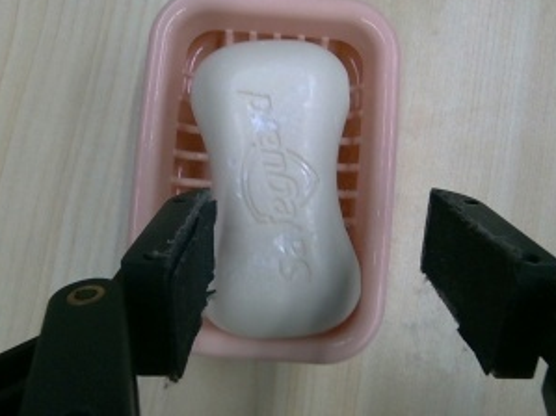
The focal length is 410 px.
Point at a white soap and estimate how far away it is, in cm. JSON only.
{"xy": [281, 188], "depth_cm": 11.6}
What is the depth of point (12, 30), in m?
0.164
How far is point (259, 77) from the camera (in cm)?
11.8
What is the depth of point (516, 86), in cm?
16.7
